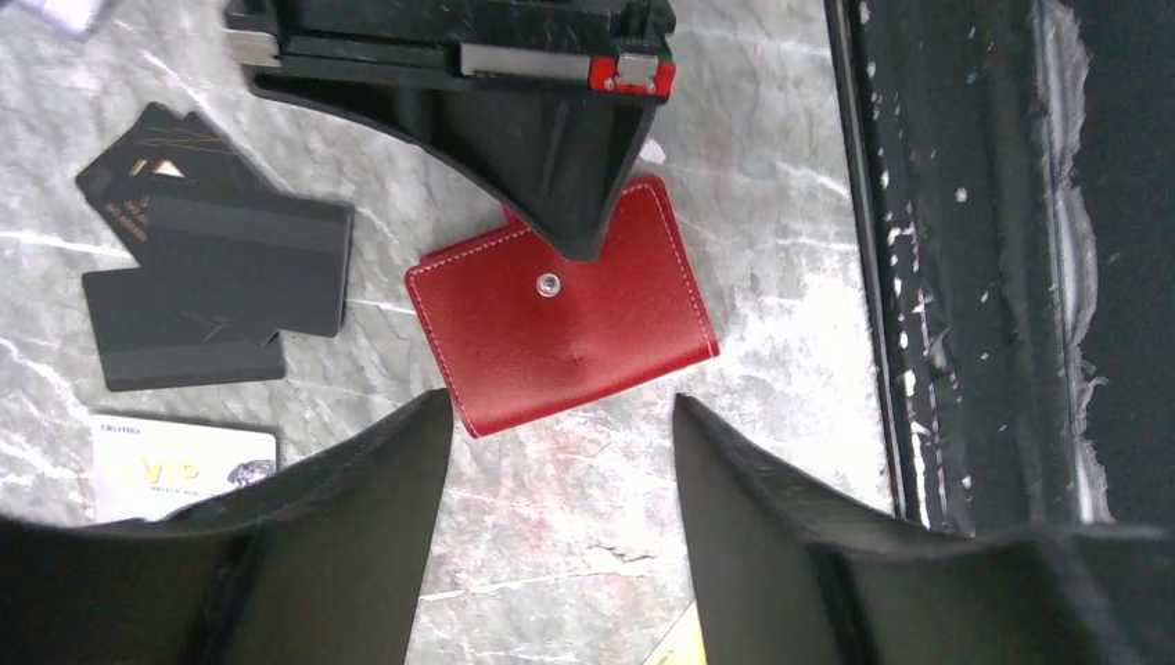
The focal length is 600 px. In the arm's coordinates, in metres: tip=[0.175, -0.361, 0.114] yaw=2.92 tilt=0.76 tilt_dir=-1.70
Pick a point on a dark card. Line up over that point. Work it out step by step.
Dark card: at (169, 347)
Going straight down, the gripper lands at: (590, 351)
Offset right in the picture ≈ -0.186 m
Offset up in the picture ≈ -0.004 m
Picture right, in the arm's axes = (cos(yaw), sin(yaw)) = (cos(2.92), sin(2.92)) = (-0.976, 0.220)
Picture up, in the arm's axes = (-sin(yaw), cos(yaw)) = (-0.220, -0.976)
Move = offset right × picture right + offset up × picture up = -0.186 × (-0.976, 0.220) + (-0.004) × (-0.220, -0.976) = (0.182, -0.037) m
Goal = tip + move = (0.175, -0.361) + (0.182, -0.037) = (0.357, -0.398) m
Length of the move = √(0.182² + (-0.037)²) = 0.186 m
Lined up to begin with (within 0.02 m)? 0.186 ≥ 0.02, so no
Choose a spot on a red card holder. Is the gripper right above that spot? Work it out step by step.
Red card holder: at (552, 331)
Going straight down, the gripper lands at: (590, 351)
Offset right in the picture ≈ -0.015 m
Offset up in the picture ≈ 0.008 m
Picture right, in the arm's axes = (cos(yaw), sin(yaw)) = (cos(2.92), sin(2.92)) = (-0.976, 0.220)
Picture up, in the arm's axes = (-sin(yaw), cos(yaw)) = (-0.220, -0.976)
Move = offset right × picture right + offset up × picture up = -0.015 × (-0.976, 0.220) + 0.008 × (-0.220, -0.976) = (0.013, -0.011) m
Goal = tip + move = (0.175, -0.361) + (0.013, -0.011) = (0.188, -0.372) m
Length of the move = √(0.013² + (-0.011)²) = 0.017 m
Lined up (within 0.02 m)? 0.017 < 0.02, so yes
